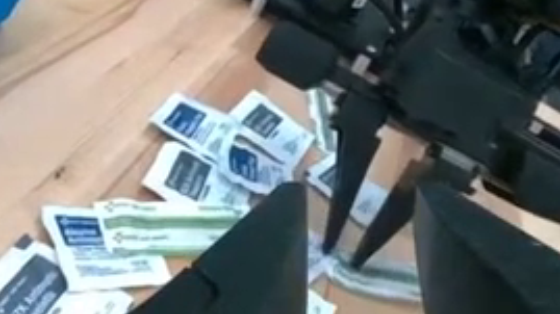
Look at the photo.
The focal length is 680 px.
estimated depth of point column 315, row 140	0.469 m
straight-line distance point column 315, row 140 to point column 9, row 186	0.215 m
camera depth of point column 496, row 63	0.325 m
